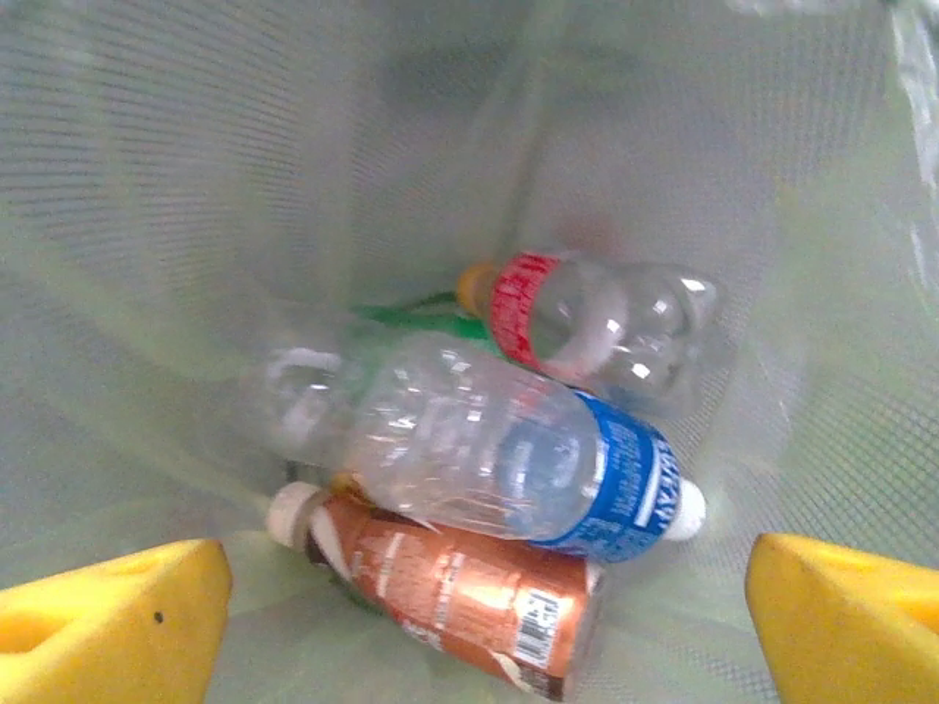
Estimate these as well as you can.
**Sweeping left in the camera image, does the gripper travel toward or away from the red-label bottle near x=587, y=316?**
away from

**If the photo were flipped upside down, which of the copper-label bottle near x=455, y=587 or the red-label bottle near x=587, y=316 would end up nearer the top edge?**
the copper-label bottle

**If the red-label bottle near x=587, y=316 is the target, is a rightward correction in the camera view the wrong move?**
no

